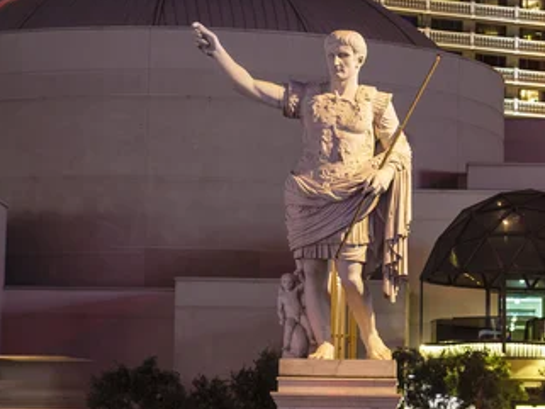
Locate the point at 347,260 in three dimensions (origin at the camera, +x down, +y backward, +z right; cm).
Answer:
(86, -3156, 115)

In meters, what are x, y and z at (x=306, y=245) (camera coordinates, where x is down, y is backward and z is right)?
(0.63, -31.83, 0.53)

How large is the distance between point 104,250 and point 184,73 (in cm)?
684

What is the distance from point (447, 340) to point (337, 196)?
35.8 metres

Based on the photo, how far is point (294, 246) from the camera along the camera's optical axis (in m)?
32.2

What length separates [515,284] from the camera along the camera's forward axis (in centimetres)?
7087

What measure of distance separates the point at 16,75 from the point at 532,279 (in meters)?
20.2

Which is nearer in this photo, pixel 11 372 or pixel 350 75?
pixel 11 372

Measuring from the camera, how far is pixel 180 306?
6608 cm

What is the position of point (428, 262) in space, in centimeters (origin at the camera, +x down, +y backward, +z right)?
(186, -6579, 502)

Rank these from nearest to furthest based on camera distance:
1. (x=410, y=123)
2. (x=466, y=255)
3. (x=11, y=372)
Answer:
(x=11, y=372), (x=466, y=255), (x=410, y=123)

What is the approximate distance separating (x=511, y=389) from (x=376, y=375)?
27742 millimetres

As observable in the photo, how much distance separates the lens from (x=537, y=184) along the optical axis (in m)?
75.7

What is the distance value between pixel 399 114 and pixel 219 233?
28.1ft

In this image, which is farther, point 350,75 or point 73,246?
point 73,246

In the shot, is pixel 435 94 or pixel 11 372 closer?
pixel 11 372

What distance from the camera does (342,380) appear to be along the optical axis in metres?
32.2

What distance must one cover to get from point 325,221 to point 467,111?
155 ft

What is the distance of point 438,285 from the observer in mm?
70475

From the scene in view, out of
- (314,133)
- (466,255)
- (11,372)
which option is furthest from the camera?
(466,255)

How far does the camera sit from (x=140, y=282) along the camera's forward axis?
7227cm

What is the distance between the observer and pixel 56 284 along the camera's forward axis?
7301 centimetres

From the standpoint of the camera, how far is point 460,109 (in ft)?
255
